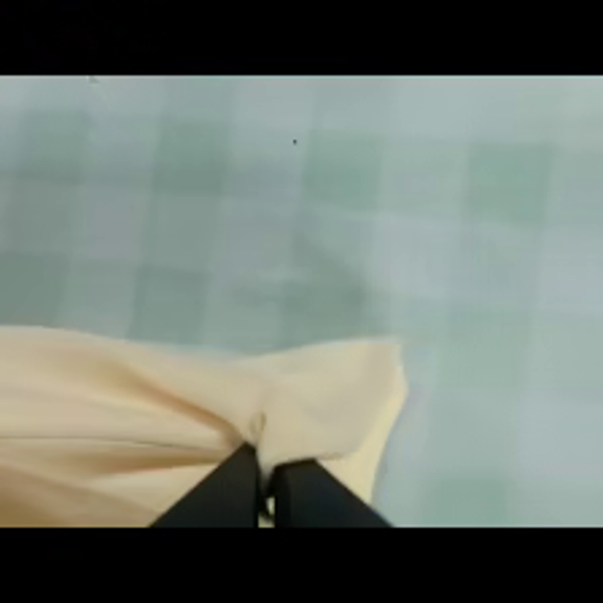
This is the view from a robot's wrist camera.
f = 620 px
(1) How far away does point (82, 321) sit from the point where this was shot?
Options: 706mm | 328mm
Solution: 328mm
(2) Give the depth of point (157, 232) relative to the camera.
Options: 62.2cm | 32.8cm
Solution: 32.8cm
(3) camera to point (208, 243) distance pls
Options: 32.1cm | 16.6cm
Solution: 32.1cm
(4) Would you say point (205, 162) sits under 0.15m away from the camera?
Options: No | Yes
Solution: No
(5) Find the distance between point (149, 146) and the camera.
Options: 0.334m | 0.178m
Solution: 0.334m
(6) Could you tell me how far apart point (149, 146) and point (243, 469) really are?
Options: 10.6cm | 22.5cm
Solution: 22.5cm
